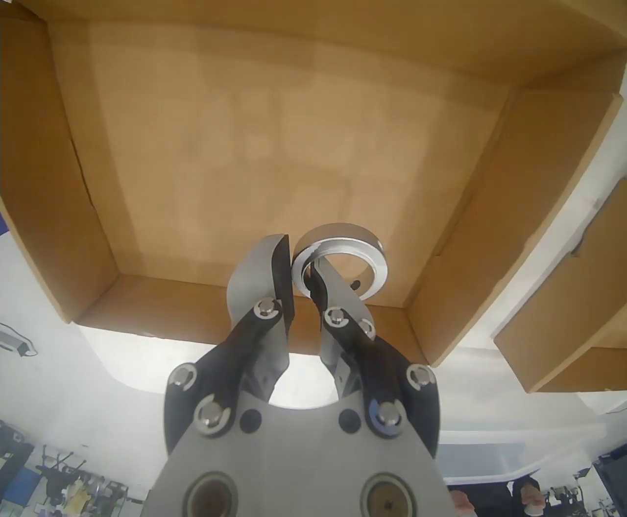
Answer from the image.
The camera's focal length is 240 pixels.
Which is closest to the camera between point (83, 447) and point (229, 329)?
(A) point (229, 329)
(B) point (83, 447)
(A)
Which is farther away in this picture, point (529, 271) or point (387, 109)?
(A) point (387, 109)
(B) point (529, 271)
(B)
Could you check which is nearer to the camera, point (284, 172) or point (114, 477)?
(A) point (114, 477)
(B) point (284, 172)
(B)
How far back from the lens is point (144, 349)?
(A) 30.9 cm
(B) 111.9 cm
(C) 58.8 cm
(A)
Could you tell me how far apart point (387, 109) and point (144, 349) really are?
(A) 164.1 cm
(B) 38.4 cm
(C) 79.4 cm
(B)
